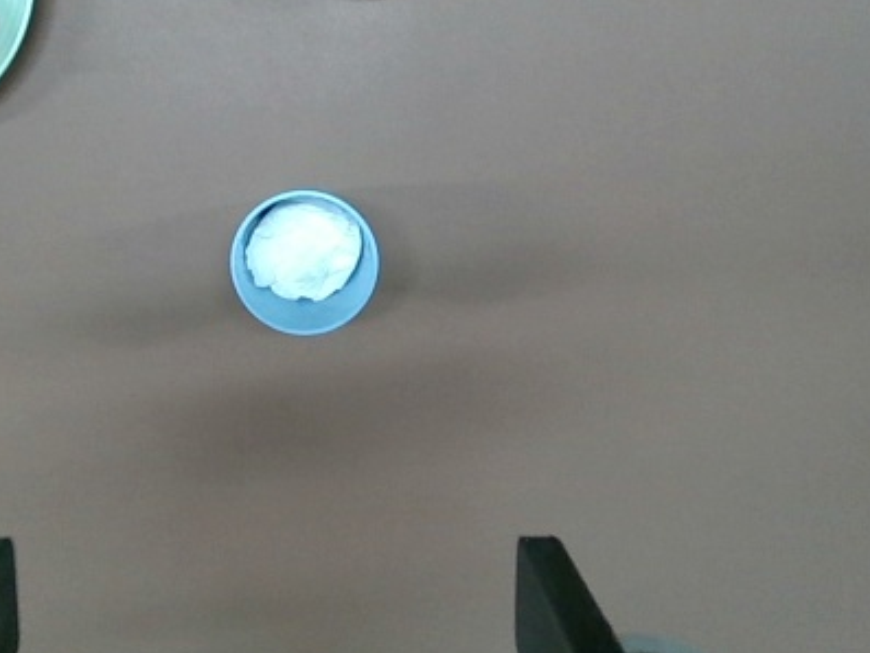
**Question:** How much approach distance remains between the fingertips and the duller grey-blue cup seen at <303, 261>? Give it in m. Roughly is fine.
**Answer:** 0.37 metres.

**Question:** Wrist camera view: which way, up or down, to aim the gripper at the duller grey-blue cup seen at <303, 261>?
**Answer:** Up.

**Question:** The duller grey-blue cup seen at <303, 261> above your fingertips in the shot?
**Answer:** Yes.

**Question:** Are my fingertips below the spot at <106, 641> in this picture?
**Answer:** No.

